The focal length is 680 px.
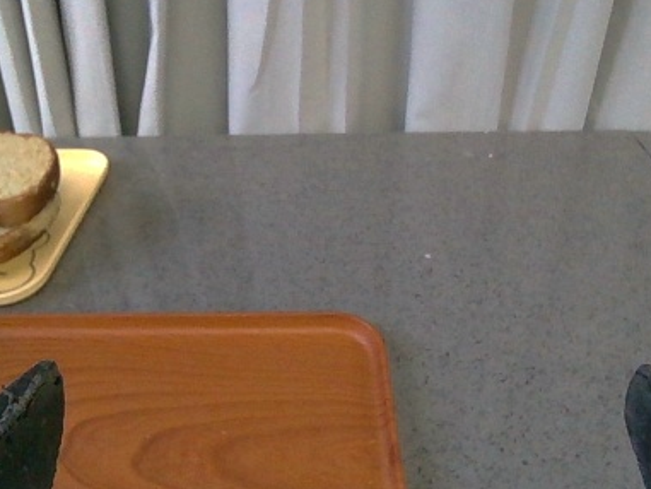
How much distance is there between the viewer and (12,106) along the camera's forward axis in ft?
2.225

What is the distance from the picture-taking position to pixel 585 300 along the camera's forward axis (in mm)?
493

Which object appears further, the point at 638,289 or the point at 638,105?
the point at 638,105

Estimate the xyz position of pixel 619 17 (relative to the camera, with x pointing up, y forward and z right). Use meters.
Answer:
(0.211, 0.640, 0.273)

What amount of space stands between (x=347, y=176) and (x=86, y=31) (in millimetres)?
285

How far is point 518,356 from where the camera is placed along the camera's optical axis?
445 millimetres

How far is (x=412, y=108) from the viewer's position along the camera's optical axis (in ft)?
2.263

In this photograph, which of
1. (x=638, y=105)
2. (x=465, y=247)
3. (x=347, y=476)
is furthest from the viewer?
(x=638, y=105)

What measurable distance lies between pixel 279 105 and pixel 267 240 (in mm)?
187

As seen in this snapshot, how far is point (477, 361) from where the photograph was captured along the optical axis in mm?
441

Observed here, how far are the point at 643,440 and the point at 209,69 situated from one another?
2.077ft

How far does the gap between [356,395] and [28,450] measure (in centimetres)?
33.7

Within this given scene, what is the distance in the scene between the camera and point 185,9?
634mm

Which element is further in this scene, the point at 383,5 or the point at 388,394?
the point at 383,5

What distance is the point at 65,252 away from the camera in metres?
0.530

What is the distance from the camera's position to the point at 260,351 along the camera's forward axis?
440 millimetres

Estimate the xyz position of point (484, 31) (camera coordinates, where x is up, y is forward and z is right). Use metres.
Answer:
(0.196, 0.628, 0.145)

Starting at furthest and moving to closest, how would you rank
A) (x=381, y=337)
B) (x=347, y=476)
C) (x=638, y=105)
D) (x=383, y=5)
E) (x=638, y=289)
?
1. (x=638, y=105)
2. (x=383, y=5)
3. (x=638, y=289)
4. (x=381, y=337)
5. (x=347, y=476)

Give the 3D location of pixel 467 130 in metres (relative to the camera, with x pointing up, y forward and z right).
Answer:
(0.116, 0.698, 0.143)

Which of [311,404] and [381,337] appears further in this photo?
[381,337]

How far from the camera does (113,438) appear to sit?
38.0 cm

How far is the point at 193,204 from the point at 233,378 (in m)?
0.216

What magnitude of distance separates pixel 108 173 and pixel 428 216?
29.8 centimetres
